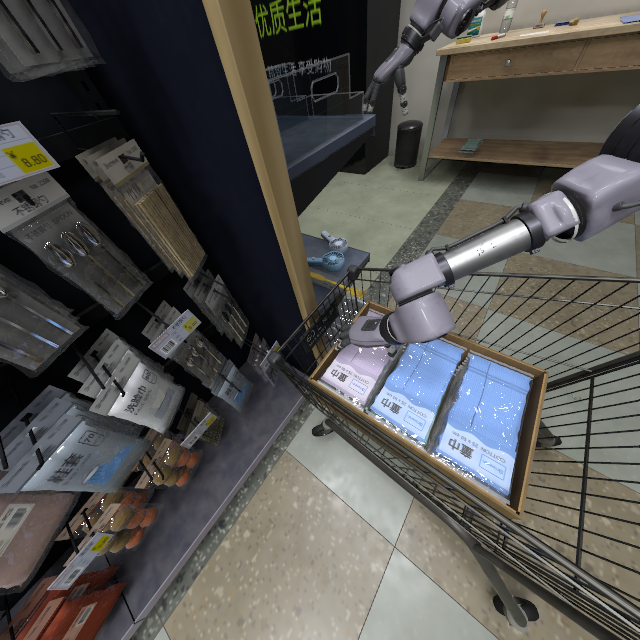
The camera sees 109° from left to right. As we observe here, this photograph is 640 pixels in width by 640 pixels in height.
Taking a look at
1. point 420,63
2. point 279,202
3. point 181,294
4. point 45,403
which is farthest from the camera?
point 420,63

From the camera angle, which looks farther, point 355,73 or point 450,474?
point 355,73

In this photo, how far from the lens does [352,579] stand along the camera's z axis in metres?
0.72

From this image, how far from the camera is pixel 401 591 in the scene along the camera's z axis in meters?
0.69

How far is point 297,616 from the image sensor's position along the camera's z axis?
27.28 inches

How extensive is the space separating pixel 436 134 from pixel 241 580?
3.64 m

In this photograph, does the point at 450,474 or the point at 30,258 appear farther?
the point at 30,258

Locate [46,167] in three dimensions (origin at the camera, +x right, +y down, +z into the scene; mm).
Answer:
(-296, -165, 247)

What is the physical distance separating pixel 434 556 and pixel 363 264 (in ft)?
3.31

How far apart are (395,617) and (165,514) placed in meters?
0.79

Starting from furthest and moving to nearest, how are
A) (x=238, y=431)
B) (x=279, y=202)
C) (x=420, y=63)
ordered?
(x=420, y=63), (x=238, y=431), (x=279, y=202)

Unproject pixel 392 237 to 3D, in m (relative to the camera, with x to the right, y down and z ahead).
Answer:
(0.572, -0.651, 1.802)

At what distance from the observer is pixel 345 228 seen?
197.4cm

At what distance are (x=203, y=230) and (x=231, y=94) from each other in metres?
0.43

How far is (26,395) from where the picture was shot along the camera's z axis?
0.55 metres

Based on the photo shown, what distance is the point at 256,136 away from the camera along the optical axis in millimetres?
314

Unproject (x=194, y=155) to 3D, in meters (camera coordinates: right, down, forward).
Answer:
(-0.251, -0.329, 0.457)

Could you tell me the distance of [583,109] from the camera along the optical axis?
5.952ft

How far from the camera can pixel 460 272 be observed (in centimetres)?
34.1

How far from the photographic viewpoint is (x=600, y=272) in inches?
52.05

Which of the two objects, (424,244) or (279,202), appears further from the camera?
(424,244)

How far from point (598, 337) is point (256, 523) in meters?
1.72

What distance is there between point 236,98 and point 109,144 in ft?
0.94
